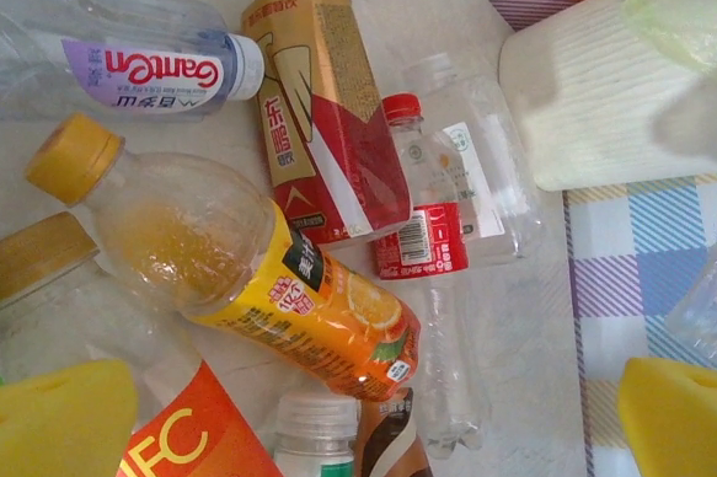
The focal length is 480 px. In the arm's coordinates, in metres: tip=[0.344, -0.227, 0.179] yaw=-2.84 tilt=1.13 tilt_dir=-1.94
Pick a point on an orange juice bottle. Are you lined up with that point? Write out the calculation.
Orange juice bottle: pixel (244, 268)
Spot straight below the gripper: (48, 377)
Offset right in the picture: about 0.043 m
Offset up in the picture: about 0.041 m
Picture right, in the arm's axes = (cos(yaw), sin(yaw)) = (cos(-2.84), sin(-2.84)) = (-0.955, -0.297)
Picture up, in the arm's axes = (-sin(yaw), cos(yaw)) = (0.297, -0.955)
Move = offset right * picture right + offset up * picture up = 0.043 * (-0.955, -0.297) + 0.041 * (0.297, -0.955) = (-0.029, -0.052) m
New position = tip + move = (0.344, -0.227) + (-0.029, -0.052) = (0.315, -0.279) m
Distance to move = sqrt((-0.029)^2 + (-0.052)^2) = 0.060 m
Lined up (within 0.02 m)? 0.060 >= 0.02, so no
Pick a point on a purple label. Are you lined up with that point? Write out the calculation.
Purple label: pixel (119, 65)
Spot straight below the gripper: (48, 377)
Offset right in the picture: about -0.016 m (measured parallel to the ground, though from here the point appears right of the landing spot)
Offset up in the picture: about 0.108 m
Picture right, in the arm's axes = (cos(yaw), sin(yaw)) = (cos(-2.84), sin(-2.84)) = (-0.955, -0.297)
Picture up, in the arm's axes = (-sin(yaw), cos(yaw)) = (0.297, -0.955)
Move = offset right * picture right + offset up * picture up = -0.016 * (-0.955, -0.297) + 0.108 * (0.297, -0.955) = (0.047, -0.098) m
New position = tip + move = (0.344, -0.227) + (0.047, -0.098) = (0.391, -0.325) m
Distance to move = sqrt(0.047^2 + (-0.098)^2) = 0.109 m
Lined up (within 0.02 m)? 0.109 >= 0.02, so no
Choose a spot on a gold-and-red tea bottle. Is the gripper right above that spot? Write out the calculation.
Gold-and-red tea bottle: pixel (324, 114)
Spot straight below the gripper: (48, 377)
Offset right in the picture: about 0.082 m
Offset up in the picture: about 0.126 m
Picture right, in the arm's axes = (cos(yaw), sin(yaw)) = (cos(-2.84), sin(-2.84)) = (-0.955, -0.297)
Picture up, in the arm's axes = (-sin(yaw), cos(yaw)) = (0.297, -0.955)
Move = offset right * picture right + offset up * picture up = 0.082 * (-0.955, -0.297) + 0.126 * (0.297, -0.955) = (-0.041, -0.145) m
New position = tip + move = (0.344, -0.227) + (-0.041, -0.145) = (0.303, -0.372) m
Distance to move = sqrt((-0.041)^2 + (-0.145)^2) = 0.151 m
Lined up (within 0.02 m)? 0.151 >= 0.02, so no
